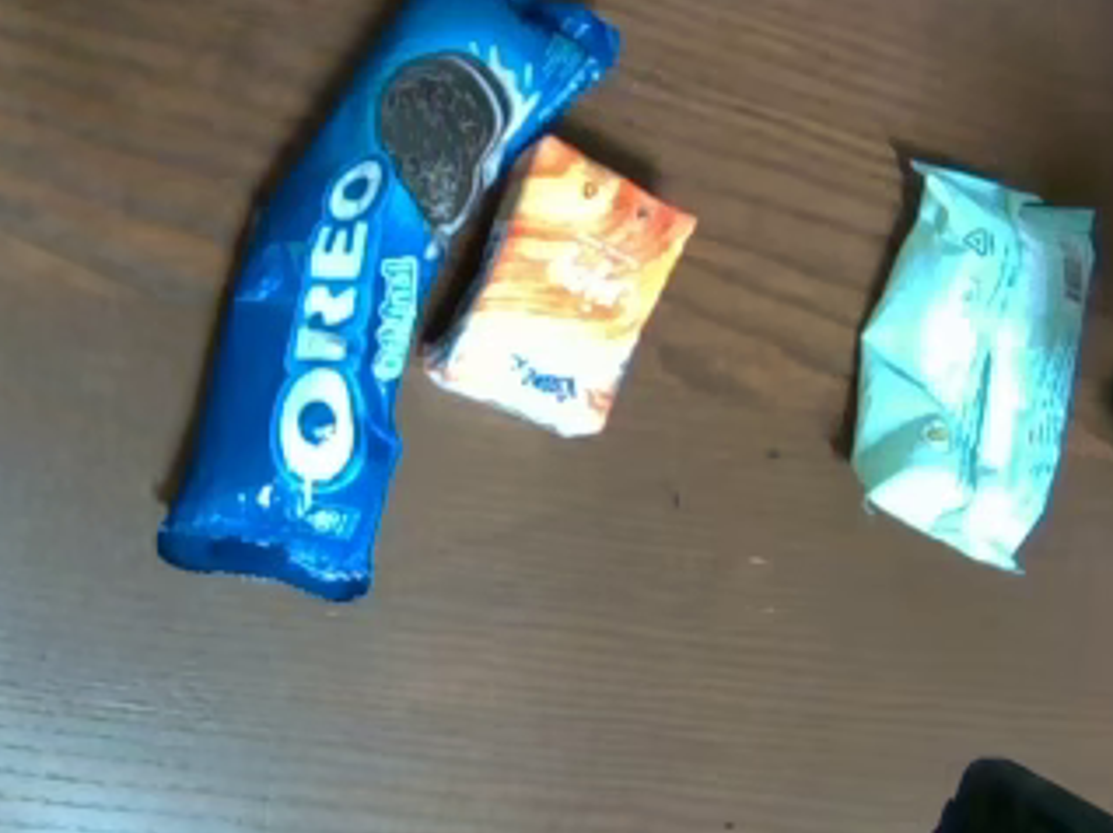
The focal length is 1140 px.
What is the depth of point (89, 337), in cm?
31.1
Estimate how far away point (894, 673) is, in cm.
39.7
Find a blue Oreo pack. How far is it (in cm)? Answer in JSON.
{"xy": [488, 61], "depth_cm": 30.2}
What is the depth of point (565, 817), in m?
0.365
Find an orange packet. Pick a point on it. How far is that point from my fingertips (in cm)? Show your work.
Where the fingertips would meet: at (380, 821), depth ≈ 9.5 cm
Orange packet: at (586, 239), depth ≈ 31.4 cm
Forward = object depth - fingertip depth = 31.4 - 9.5 = 21.9 cm
Right of the fingertips ≈ 5.5 cm
Down from the fingertips ≈ -8.3 cm
Distance = √(forward² + right² + down²) = √(21.9² + 5.5² + (-8.3)²) = 24.1 cm
